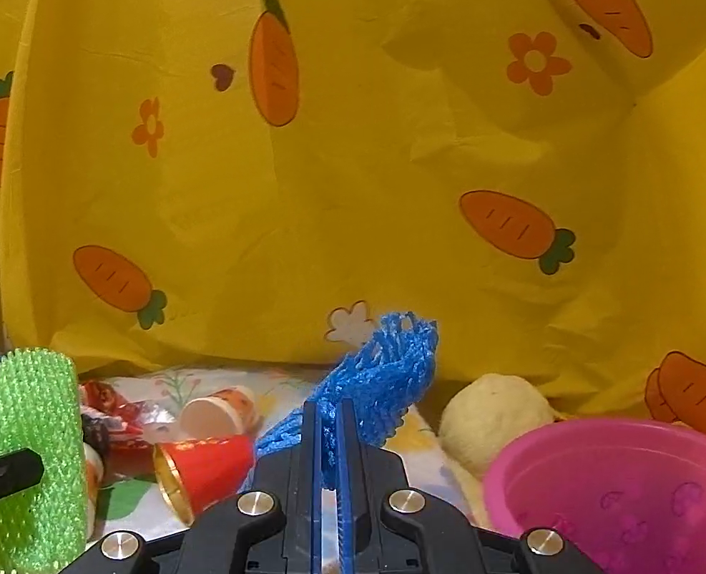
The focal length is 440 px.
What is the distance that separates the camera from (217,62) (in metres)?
0.42

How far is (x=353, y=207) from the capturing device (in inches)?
20.17

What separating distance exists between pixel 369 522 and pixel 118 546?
0.152ft

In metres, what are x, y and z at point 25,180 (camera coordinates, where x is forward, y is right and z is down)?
(0.445, -0.419, -0.146)

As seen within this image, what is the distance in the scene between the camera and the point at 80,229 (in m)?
0.55

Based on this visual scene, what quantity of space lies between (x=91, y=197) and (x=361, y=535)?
635 mm

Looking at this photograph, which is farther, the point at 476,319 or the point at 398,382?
the point at 476,319

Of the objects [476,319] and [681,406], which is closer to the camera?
[681,406]

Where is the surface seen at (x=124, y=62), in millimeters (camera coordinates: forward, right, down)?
(507, -316, -323)

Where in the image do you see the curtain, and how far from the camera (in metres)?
(400, 128), 0.553 metres

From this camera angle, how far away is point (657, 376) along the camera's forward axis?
432 millimetres

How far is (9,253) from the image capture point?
1.509 feet

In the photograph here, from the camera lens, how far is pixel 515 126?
0.52 metres

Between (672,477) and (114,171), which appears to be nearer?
(672,477)

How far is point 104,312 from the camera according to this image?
23.19 inches

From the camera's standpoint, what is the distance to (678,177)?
416mm

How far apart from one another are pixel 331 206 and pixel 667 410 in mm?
481

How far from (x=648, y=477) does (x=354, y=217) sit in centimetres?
42.7
